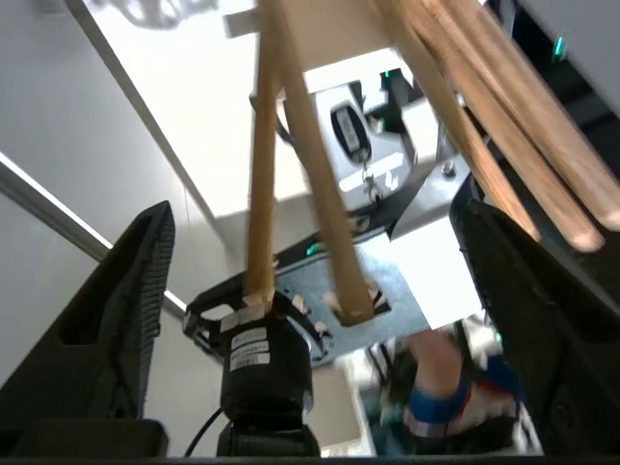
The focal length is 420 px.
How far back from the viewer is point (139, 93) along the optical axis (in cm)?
81.5

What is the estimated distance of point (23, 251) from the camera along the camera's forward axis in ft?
1.103

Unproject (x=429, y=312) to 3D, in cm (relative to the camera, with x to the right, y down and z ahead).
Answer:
(11.2, 7.5, 40.4)

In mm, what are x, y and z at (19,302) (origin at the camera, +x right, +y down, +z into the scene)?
(-226, 54, 312)

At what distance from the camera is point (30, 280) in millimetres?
332

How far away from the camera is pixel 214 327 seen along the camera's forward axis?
414 mm

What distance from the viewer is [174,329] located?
2.093 feet

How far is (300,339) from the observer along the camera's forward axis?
1.295ft

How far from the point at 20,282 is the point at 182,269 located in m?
0.447

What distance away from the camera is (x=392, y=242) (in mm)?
353

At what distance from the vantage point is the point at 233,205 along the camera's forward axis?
4.233ft

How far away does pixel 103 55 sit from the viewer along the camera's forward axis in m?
0.717

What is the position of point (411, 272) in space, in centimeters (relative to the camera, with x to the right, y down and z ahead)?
(8.8, 3.6, 37.5)

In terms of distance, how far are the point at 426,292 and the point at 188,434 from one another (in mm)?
406
